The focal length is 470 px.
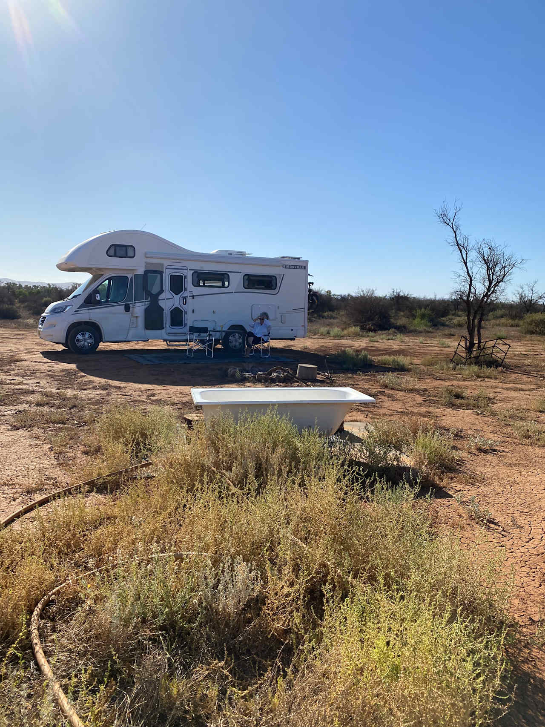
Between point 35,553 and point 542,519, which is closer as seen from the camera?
point 35,553

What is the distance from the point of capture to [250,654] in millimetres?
2432

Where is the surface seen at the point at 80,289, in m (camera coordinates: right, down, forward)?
(-5.37, -2.07, 13.20)

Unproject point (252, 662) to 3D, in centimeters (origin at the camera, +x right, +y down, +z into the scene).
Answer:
(-10, 152, 240)

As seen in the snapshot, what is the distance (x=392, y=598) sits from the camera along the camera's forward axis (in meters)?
2.66

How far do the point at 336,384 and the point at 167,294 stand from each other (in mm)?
6003

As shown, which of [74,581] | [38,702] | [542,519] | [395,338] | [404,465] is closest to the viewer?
[38,702]

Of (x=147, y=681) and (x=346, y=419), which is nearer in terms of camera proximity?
(x=147, y=681)

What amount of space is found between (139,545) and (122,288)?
11.3 meters

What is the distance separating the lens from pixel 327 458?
184 inches

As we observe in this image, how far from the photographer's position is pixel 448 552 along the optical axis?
270cm

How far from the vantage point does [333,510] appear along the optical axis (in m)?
3.20

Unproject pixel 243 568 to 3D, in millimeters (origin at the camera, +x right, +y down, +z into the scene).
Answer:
(-162, 1142, 2625)

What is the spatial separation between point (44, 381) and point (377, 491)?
8.28 meters

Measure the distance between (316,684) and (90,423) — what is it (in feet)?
18.0

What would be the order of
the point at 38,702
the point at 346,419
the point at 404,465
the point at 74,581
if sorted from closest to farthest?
the point at 38,702, the point at 74,581, the point at 404,465, the point at 346,419

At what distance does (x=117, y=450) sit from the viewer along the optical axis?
4.81 m

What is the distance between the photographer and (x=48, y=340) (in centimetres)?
1302

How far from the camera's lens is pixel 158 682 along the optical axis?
2043 millimetres

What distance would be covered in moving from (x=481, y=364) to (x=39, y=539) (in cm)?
1377

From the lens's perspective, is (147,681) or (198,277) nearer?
(147,681)

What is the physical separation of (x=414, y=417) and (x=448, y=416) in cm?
98

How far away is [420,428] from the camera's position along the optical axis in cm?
655
